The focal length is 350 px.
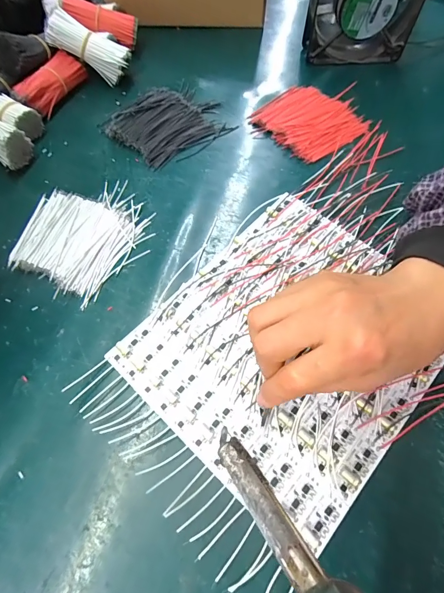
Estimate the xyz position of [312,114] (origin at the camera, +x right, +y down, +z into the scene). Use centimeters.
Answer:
(10.0, -20.3, 38.6)

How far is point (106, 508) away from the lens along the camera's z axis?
22.8cm

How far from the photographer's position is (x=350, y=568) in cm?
21.5

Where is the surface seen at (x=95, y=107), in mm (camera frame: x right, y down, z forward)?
(-152, -226, 413)

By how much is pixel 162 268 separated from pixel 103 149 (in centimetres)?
16.7

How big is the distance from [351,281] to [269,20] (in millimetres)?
472

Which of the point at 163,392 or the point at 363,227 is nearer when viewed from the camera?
the point at 163,392

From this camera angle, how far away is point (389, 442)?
245 millimetres

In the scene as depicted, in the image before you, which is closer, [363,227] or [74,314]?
[74,314]

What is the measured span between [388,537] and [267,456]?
0.285 feet

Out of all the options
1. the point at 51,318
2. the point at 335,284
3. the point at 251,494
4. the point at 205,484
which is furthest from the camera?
the point at 51,318

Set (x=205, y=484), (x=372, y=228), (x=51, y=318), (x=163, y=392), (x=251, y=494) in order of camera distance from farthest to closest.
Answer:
(x=372, y=228) > (x=51, y=318) > (x=163, y=392) > (x=205, y=484) > (x=251, y=494)

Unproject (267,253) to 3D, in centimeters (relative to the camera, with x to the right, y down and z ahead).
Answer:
(4.1, -3.8, 31.3)

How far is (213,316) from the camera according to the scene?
0.29 metres

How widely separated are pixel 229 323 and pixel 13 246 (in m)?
0.21

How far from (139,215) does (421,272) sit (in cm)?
24.5

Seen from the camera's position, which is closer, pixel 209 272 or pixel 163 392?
pixel 163 392

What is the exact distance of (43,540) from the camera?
0.719 feet

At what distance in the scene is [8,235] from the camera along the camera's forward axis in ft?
1.07

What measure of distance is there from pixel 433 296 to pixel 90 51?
44.4 centimetres

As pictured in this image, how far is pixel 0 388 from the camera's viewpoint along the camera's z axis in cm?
26.2

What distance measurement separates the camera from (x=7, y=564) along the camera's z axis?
21.2 centimetres

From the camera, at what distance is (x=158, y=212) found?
34.2cm
